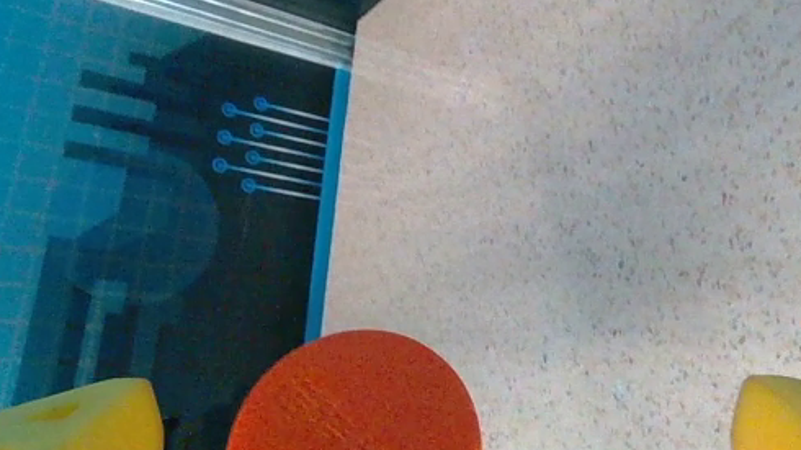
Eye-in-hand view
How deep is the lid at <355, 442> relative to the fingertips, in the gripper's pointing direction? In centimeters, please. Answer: 2 centimeters
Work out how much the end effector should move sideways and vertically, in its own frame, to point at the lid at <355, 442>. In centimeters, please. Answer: left: 2 centimeters, then down: 3 centimeters
